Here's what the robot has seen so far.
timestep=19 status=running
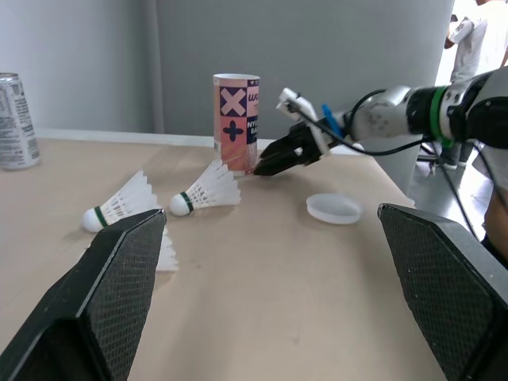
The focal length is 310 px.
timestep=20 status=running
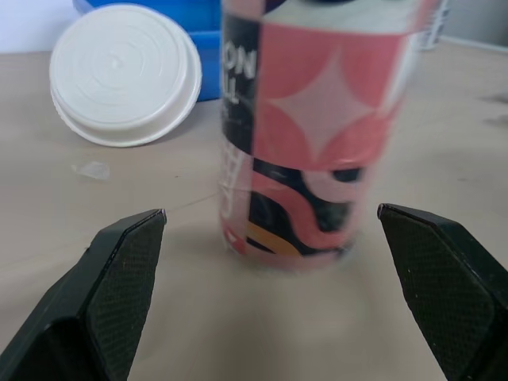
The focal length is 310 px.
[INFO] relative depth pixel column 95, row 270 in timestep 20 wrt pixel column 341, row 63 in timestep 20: -22 millimetres
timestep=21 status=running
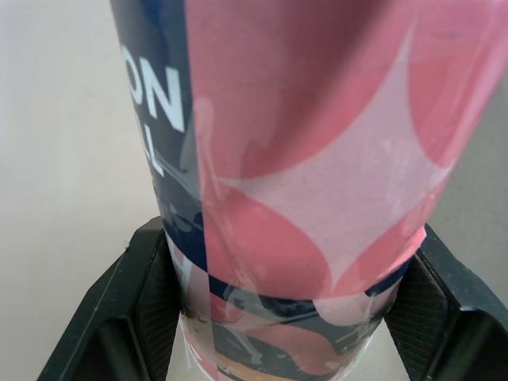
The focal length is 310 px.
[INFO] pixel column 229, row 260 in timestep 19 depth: 295 millimetres
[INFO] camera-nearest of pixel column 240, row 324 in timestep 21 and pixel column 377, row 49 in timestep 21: Pixel column 377, row 49 in timestep 21
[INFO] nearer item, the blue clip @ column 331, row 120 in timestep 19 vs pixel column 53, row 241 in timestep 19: Pixel column 53, row 241 in timestep 19
